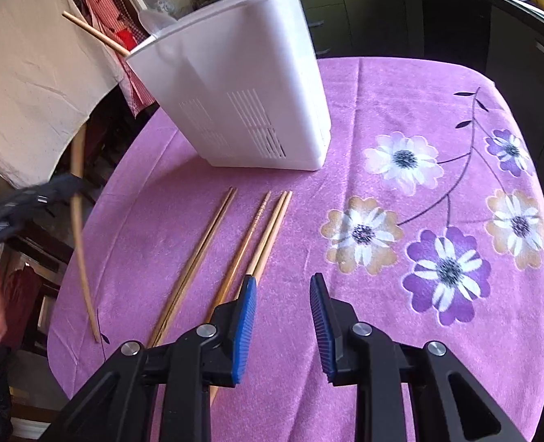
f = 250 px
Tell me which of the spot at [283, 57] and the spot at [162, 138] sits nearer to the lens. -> the spot at [283, 57]
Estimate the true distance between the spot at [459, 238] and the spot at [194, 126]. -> around 24.4 centimeters
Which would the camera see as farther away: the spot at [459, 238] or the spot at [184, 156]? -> the spot at [184, 156]
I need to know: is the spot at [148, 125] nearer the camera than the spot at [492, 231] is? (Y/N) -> N
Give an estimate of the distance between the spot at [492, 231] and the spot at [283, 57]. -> around 19.8 centimeters
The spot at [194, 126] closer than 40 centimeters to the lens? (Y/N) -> Y
